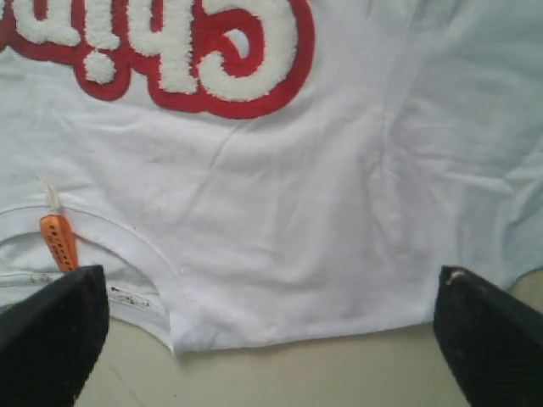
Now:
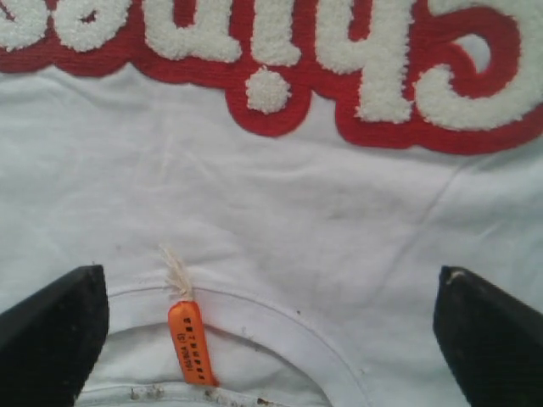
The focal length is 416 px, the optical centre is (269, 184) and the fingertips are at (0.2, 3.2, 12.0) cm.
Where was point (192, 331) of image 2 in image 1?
[56, 235]
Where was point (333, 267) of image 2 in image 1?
[154, 197]
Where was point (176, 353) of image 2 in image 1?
[49, 250]
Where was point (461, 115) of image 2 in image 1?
[230, 90]
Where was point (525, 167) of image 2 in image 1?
[278, 129]
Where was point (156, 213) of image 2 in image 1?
[35, 153]
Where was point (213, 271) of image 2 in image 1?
[76, 196]
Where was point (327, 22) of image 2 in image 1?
[134, 18]
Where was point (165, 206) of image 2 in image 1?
[41, 148]
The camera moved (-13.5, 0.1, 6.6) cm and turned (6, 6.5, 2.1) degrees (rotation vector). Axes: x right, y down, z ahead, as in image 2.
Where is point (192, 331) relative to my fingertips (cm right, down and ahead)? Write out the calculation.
Match in image 1: (56, 235)
Lens distortion: small
Without the rotation = (56, 235) rotated by (-6, -6.5, -2.1) degrees = (-10, 295)
Parallax in x = -10 - 192 = -202 px
Pixels from centre = -10 - 269 = -279 px
Depth = (focal length × move right - pixels from centre × move ahead) / parallax = (416 × (-13.5) - (-279) × 6.6) / (-202) = (-5616 - (-1841.4)) / (-202) = -3774.6 / (-202) = 18.7 cm
Right of the camera = (x - centre x) × depth / focal length = (192 - 269) × 18.7 / 416 = -3.5 cm
Down from the camera = (y - centre y) × depth / focal length = (331 - 184) × 18.7 / 416 = 6.6 cm
Offset = (right, down, depth) - fingertips = (-3.5, 6.6, 18.7) - (0.2, 3.2, 12.0) = (-3.7, 3.4, 6.7) cm
Would the fingertips close on that exact spot? no
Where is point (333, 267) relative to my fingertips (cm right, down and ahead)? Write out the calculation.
Match in image 1: (154, 197)
Lens distortion: small
Without the rotation = (154, 197) rotated by (-6, -6.5, -2.1) degrees = (101, 248)
Parallax in x = 101 - 333 = -232 px
Pixels from centre = 101 - 269 = -168 px
Depth = (focal length × move right - pixels from centre × move ahead) / parallax = (416 × (-13.5) - (-168) × 6.6) / (-232) = (-5616 - (-1108.8)) / (-232) = -4507.2 / (-232) = 19.4 cm
Right of the camera = (x - centre x) × depth / focal length = (333 - 269) × 19.4 / 416 = 3.0 cm
Down from the camera = (y - centre y) × depth / focal length = (267 - 184) × 19.4 / 416 = 3.9 cm
Offset = (right, down, depth) - fingertips = (3.0, 3.9, 19.4) - (0.2, 3.2, 12.0) = (2.8, 0.7, 7.4) cm
Would the fingertips close on that exact spot? no
